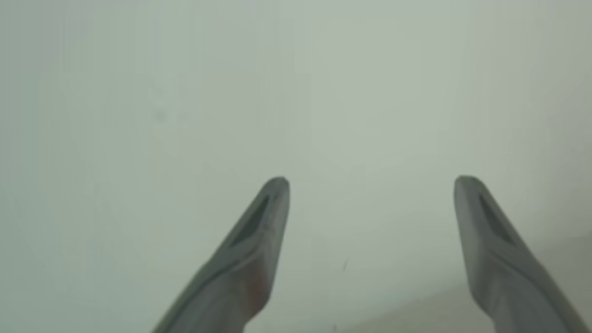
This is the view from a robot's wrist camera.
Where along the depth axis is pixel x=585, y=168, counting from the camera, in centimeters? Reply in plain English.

The distance from the camera to pixel x=585, y=168 is 69.1 centimeters.

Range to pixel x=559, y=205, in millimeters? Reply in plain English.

The distance from the camera to pixel x=559, y=205 is 687 millimeters.

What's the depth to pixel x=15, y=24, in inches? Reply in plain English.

Along the camera's viewing axis, pixel x=15, y=24 is 18.3 inches out.

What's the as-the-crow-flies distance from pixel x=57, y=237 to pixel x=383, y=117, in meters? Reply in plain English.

Straight-line distance, pixel x=57, y=237 to pixel x=383, y=117: 0.422 meters.

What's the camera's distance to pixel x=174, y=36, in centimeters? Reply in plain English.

Seen from the camera, pixel x=174, y=36 lies at a depth of 50.1 centimeters.

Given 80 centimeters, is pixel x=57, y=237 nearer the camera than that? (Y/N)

Y

